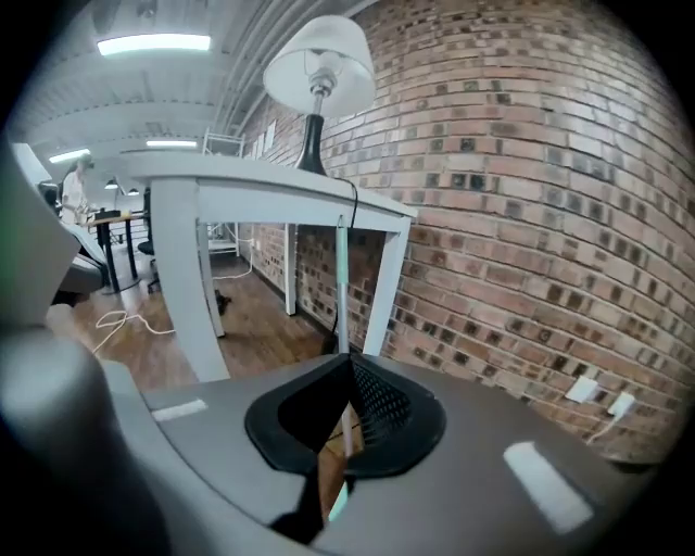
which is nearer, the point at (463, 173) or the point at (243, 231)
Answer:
point at (463, 173)
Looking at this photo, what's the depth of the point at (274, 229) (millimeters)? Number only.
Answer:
1301
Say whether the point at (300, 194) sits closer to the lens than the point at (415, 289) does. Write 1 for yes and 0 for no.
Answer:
1
